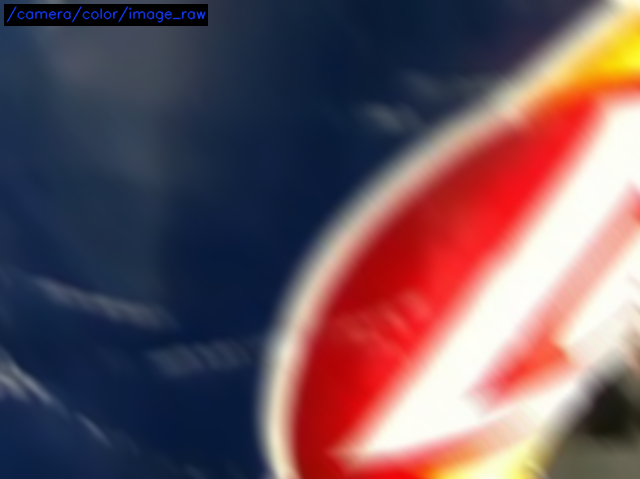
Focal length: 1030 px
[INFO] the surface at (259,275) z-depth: 52 mm.
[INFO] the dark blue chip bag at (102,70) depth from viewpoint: 43 mm.
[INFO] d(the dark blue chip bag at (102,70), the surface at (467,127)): 16 mm.
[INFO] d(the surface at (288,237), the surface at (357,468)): 21 mm.
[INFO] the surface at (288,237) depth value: 51 mm.
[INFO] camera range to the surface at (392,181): 49 mm.
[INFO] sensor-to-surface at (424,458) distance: 67 mm.
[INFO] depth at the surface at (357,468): 66 mm.
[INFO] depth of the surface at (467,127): 48 mm.
